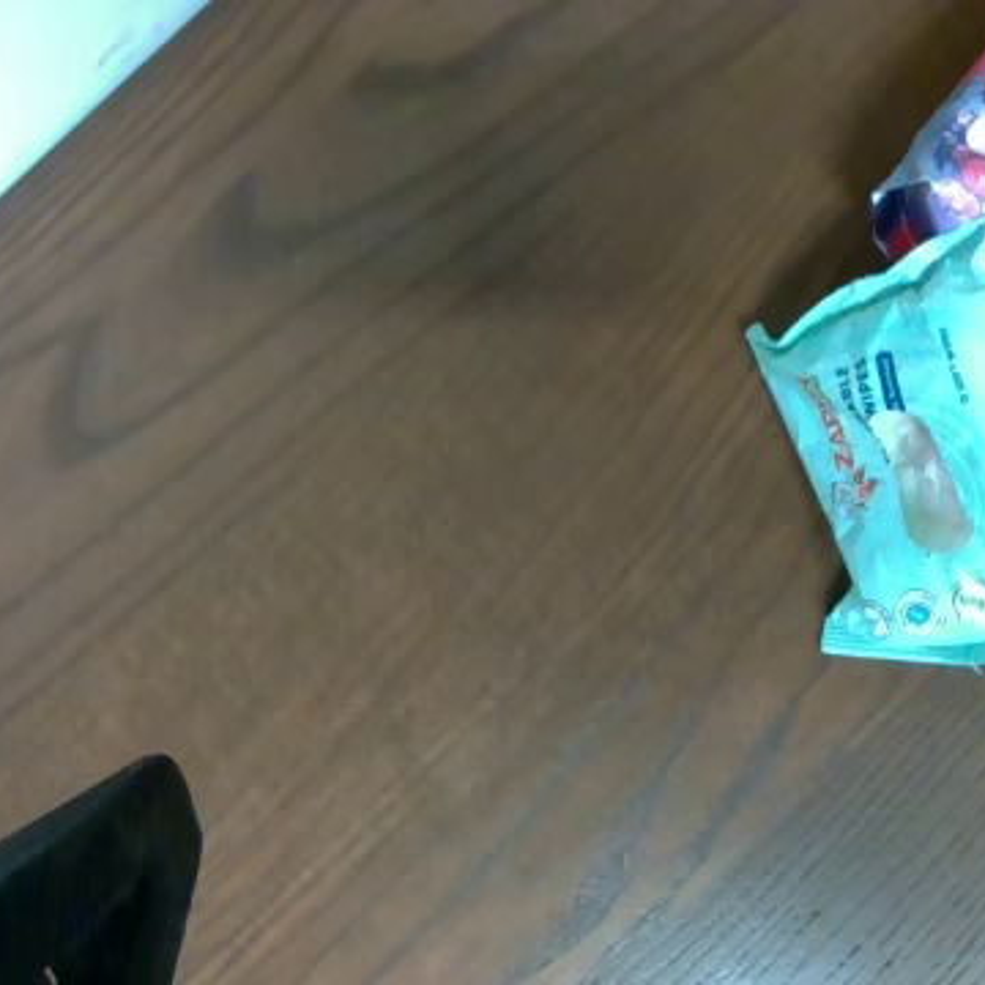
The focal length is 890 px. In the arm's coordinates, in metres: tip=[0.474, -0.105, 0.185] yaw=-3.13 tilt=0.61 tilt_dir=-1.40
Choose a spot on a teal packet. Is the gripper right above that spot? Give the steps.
Teal packet: pixel (893, 368)
Spot straight below the gripper: (683, 700)
Gap right in the picture: about 0.061 m
Gap up in the picture: about 0.095 m
Picture right, in the arm's axes = (cos(yaw), sin(yaw)) = (cos(-3.13), sin(-3.13)) = (-1.000, -0.012)
Picture up, in the arm's axes = (-sin(yaw), cos(yaw)) = (0.012, -1.000)
Move = gap right * picture right + gap up * picture up = 0.061 * (-1.000, -0.012) + 0.095 * (0.012, -1.000) = (-0.060, -0.096) m
Target = tip + move = (0.474, -0.105) + (-0.060, -0.096) = (0.414, -0.201) m
Distance to move = sqrt((-0.060)^2 + (-0.096)^2) = 0.113 m
Lined up (within 0.02 m)? 0.113 >= 0.02, so no
